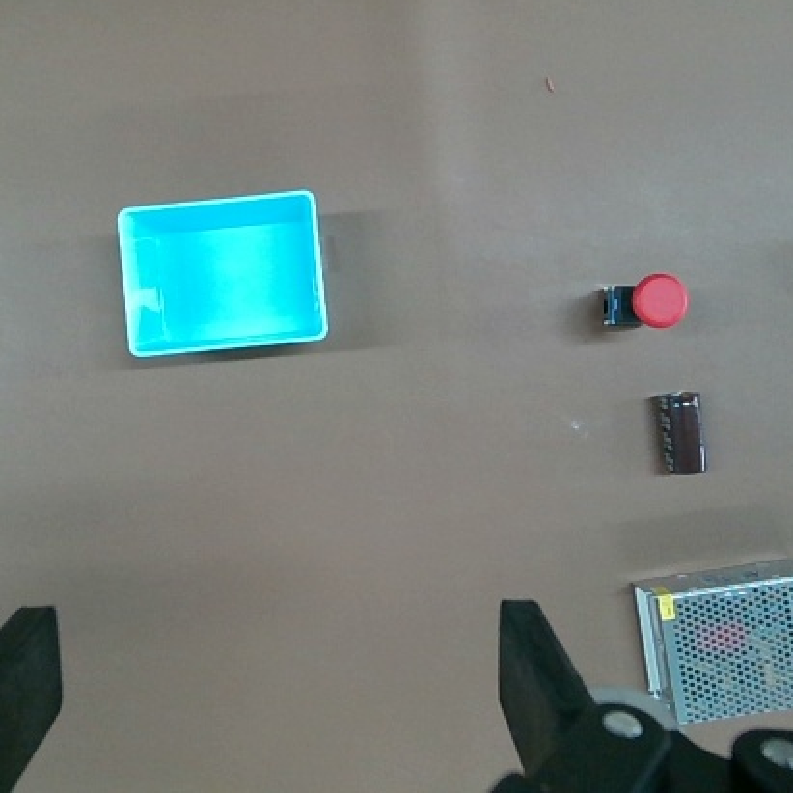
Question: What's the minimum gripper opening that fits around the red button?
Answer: ~3.8 centimetres

